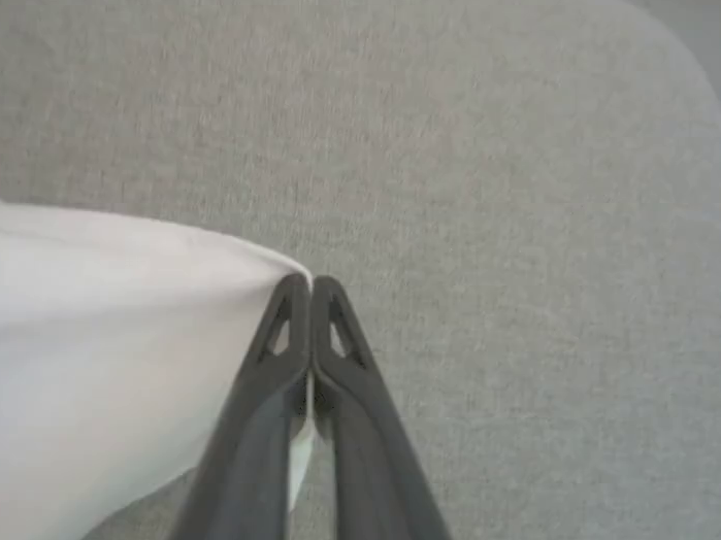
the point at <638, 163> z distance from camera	10.0 inches
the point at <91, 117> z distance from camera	6.5 inches
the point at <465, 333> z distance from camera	7.6 inches
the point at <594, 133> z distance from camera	9.8 inches
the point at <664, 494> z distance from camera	8.2 inches
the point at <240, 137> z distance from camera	7.2 inches
